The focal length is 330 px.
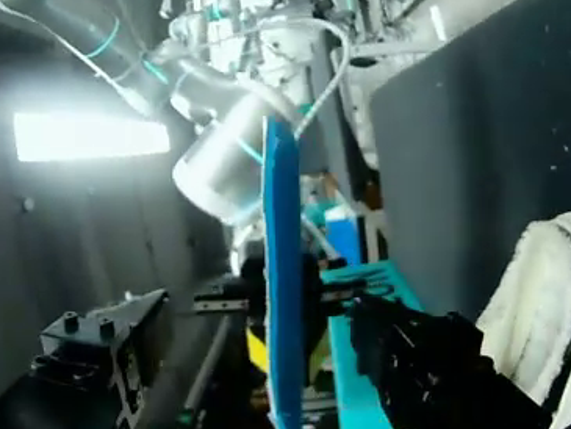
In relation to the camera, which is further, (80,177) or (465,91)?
(80,177)

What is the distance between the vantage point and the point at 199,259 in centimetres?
576.5

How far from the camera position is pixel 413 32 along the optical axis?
1780 mm

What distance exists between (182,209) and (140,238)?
4.149 feet

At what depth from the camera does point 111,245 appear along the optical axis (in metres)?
3.51

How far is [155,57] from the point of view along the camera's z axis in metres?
0.56

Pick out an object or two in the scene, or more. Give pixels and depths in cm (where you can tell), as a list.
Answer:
- shoe [563,299]
- insole [276,299]: 11.6 cm

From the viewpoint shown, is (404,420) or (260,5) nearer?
(404,420)

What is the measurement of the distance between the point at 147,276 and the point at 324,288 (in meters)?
4.47

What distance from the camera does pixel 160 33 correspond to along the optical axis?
4.33 meters

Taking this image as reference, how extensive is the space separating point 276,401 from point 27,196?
3.12m

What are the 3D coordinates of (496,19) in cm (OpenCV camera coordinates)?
(15.9, -13.5, 17.4)

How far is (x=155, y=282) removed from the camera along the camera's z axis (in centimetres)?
439.5

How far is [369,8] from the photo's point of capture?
8.018 ft

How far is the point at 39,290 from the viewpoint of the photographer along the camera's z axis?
237.0 cm

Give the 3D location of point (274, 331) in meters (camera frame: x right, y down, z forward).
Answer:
(-0.003, 0.043, 0.117)

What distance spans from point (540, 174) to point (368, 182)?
1181 millimetres
